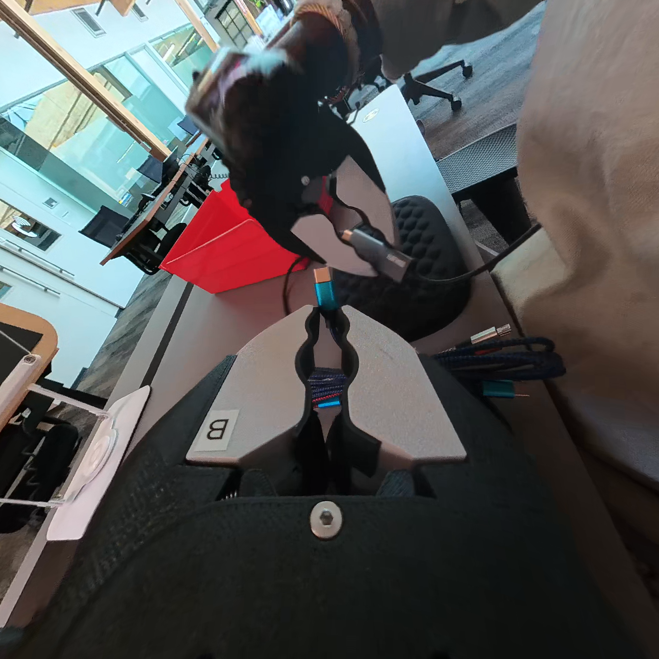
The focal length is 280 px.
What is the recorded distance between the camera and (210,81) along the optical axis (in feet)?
0.373

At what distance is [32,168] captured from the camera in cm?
422.7

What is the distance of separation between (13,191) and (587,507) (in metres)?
6.345

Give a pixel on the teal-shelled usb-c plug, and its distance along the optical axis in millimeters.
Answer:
(323, 290), 131 millimeters

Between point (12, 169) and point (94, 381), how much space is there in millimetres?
3480

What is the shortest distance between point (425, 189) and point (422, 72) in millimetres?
2788

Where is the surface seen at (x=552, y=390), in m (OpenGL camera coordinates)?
(0.130, -0.036, -0.161)

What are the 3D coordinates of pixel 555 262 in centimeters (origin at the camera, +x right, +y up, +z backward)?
(14.4, 4.2, -17.6)

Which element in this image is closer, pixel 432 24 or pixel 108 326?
pixel 432 24

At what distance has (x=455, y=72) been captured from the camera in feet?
6.443

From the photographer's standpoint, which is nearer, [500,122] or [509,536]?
[509,536]

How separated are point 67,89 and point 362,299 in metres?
6.638

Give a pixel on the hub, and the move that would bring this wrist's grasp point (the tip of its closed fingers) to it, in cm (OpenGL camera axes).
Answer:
[374, 250], offset (4.1, 6.2, -10.5)

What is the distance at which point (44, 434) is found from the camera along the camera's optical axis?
1727 mm

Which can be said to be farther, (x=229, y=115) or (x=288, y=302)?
(x=288, y=302)

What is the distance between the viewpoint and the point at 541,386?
0.162m

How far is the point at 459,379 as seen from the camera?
0.477ft

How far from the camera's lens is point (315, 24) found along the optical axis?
17.0 centimetres

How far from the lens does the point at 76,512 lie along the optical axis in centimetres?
41.8
